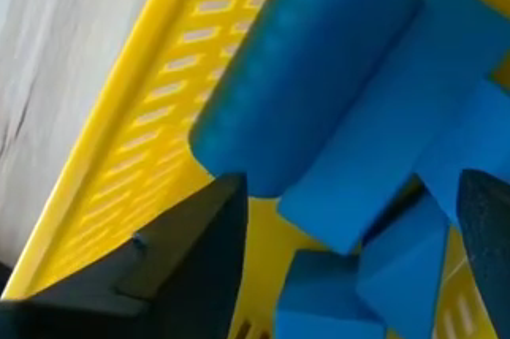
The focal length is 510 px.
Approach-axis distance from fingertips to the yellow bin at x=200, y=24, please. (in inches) 0.2 inches
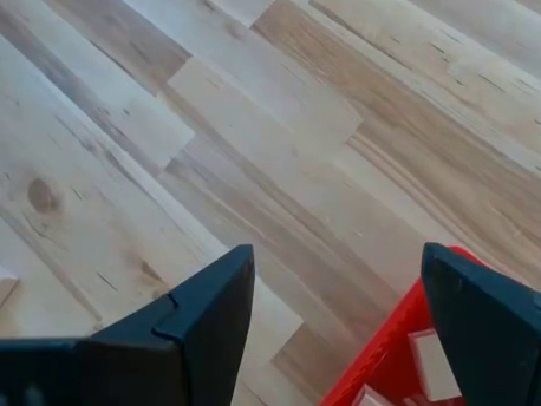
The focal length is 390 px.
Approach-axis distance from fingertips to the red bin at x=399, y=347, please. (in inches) 2.6 inches
